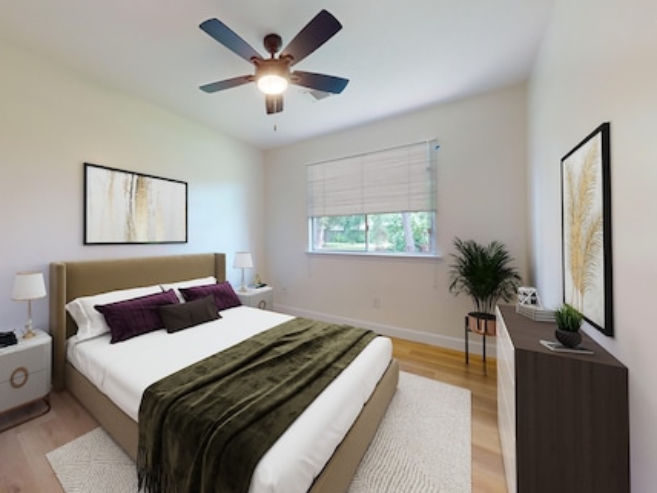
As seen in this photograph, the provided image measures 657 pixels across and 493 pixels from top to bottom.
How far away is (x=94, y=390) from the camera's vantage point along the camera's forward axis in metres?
1.75

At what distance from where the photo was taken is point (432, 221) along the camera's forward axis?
3718 millimetres

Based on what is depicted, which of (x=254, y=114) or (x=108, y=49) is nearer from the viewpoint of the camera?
(x=108, y=49)

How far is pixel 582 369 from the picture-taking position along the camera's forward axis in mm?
1427

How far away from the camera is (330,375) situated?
182 cm

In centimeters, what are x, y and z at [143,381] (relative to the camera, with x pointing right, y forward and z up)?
(-107, 154, -76)

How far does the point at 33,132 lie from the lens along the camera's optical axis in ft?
6.36

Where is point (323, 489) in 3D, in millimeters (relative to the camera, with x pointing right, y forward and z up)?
(-56, 1326, -1018)

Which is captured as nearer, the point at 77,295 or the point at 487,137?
the point at 77,295

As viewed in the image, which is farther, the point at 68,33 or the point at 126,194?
the point at 126,194

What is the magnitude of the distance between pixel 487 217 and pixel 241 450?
10.5ft

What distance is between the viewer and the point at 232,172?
403cm

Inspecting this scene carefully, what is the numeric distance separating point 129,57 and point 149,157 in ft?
3.33

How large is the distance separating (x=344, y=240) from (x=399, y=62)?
7.44 feet

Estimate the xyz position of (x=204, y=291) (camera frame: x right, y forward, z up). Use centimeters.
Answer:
(-131, 289, -45)

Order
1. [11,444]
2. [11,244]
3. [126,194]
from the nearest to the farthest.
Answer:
[11,444] < [11,244] < [126,194]

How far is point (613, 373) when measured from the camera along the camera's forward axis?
1.39 meters

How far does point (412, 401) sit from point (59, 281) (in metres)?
2.93

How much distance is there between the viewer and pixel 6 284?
1844mm

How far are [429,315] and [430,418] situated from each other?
1.49 m

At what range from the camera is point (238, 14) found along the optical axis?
180cm

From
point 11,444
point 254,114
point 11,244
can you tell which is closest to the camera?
point 11,444

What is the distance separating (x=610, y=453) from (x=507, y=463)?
1.85 ft
